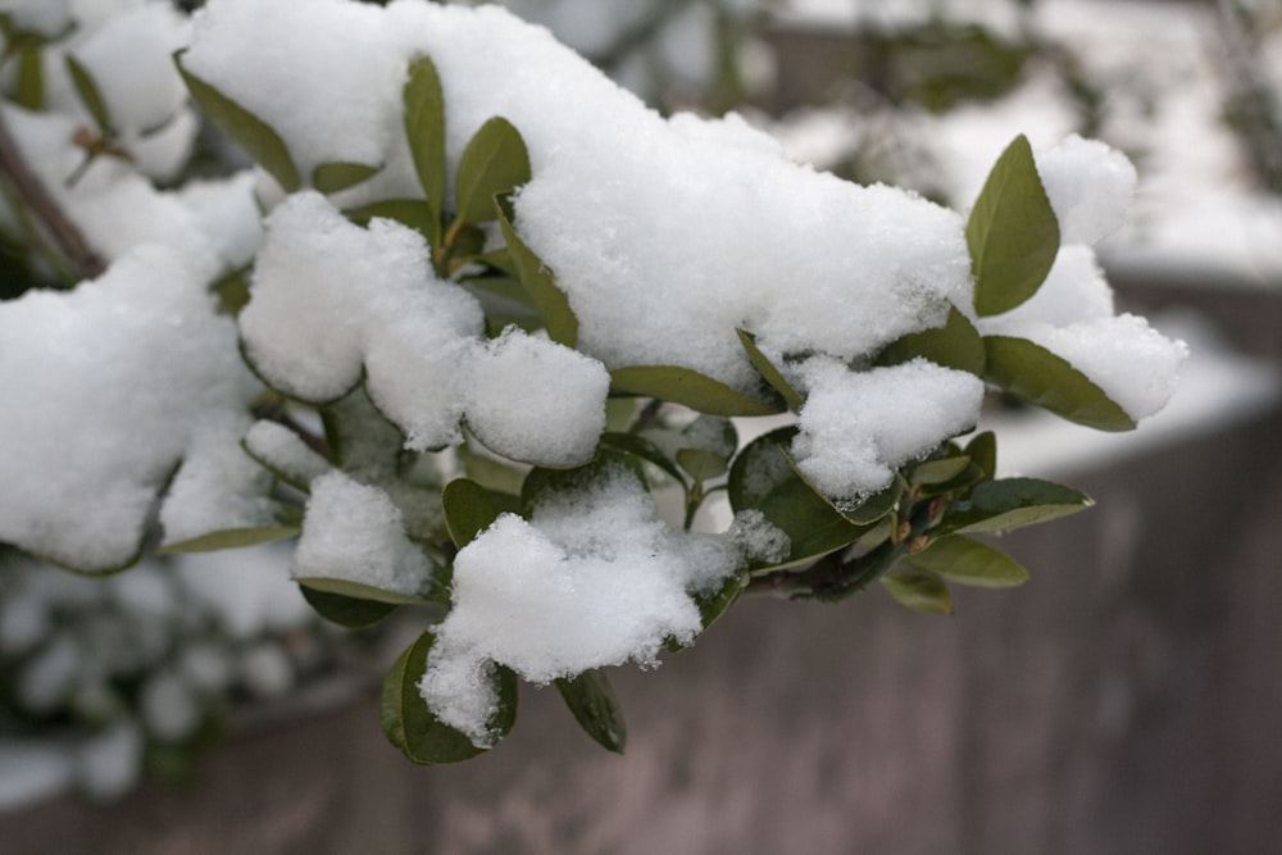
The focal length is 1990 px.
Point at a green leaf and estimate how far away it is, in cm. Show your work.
Location: (427, 136)
Opposite edges: (419, 57), (435, 249)
Apparent size = sqrt((435 - 419)^2 + (249 - 57)^2) = 193 px
Real size: about 4.4 cm
Depth = focal length * real size / apparent size = 1990 * 4.4 / 193 = 45.4 cm
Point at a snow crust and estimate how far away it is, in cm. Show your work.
Location: (568, 595)
Opposite edges: (419, 685), (722, 539)
Apparent size = sqrt((722 - 419)^2 + (685 - 539)^2) = 336 px
Real size: about 6.7 cm
Depth = focal length * real size / apparent size = 1990 * 6.7 / 336 = 39.7 cm
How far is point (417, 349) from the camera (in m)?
0.434
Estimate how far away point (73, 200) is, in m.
0.591
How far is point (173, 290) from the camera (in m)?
0.520
